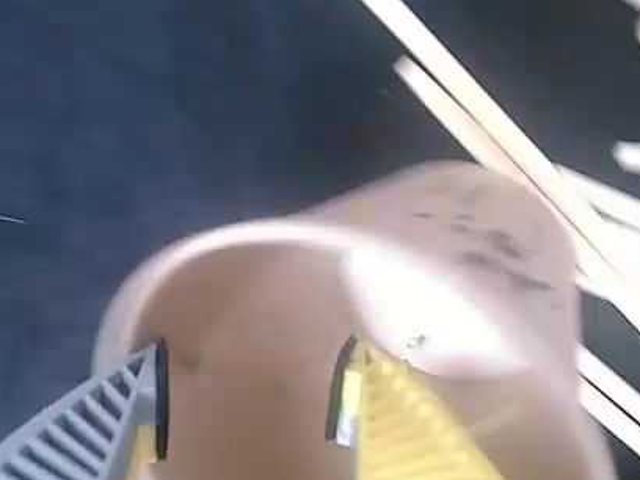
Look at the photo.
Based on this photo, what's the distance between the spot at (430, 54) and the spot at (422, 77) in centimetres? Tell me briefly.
roughly 0.5 cm
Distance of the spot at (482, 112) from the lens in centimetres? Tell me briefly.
Estimated at 17.4 cm.
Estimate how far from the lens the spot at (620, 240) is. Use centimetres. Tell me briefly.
The camera is 18.1 cm from the spot at (620, 240).
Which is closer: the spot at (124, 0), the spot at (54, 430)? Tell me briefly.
The spot at (54, 430), I think.
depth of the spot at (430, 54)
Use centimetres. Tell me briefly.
About 17.1 cm from the camera.
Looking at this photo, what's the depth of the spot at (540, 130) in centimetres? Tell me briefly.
17.6 cm, roughly.
